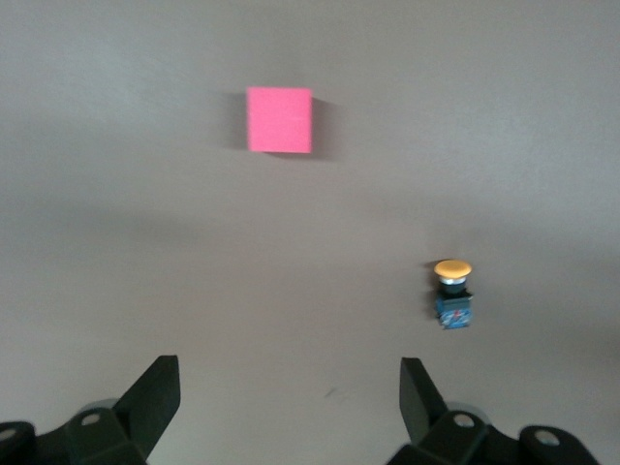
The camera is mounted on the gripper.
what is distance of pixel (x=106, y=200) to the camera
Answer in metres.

Looks like 0.429 m.

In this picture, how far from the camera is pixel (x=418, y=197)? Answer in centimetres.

Its depth is about 43.6 cm.

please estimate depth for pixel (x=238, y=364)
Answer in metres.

Approximately 0.489 m.

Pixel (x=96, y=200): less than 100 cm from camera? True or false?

true

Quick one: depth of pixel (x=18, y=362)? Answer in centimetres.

The camera is 48.0 cm from pixel (x=18, y=362).

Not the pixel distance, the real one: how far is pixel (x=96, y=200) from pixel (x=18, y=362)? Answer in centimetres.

It comes to 24.8 cm.

